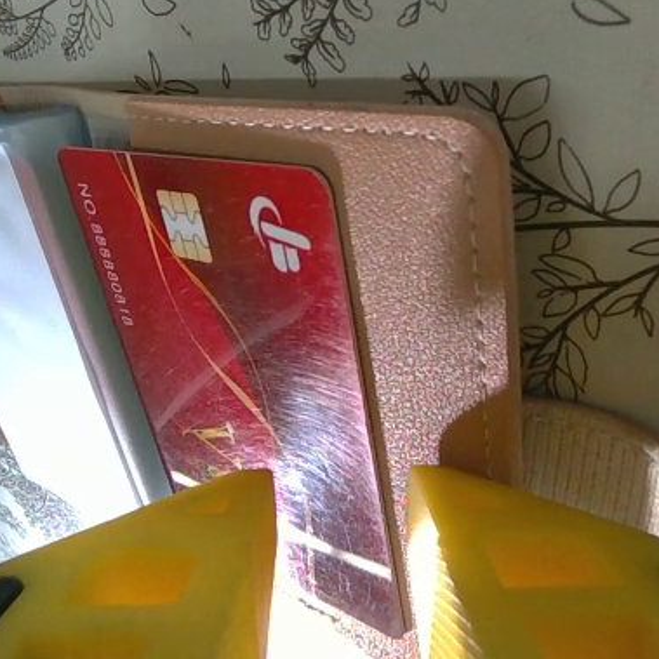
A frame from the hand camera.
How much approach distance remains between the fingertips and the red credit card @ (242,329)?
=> 18 millimeters
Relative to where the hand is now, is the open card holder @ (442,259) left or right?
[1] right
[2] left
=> 1
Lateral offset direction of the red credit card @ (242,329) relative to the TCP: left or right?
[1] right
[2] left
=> 2
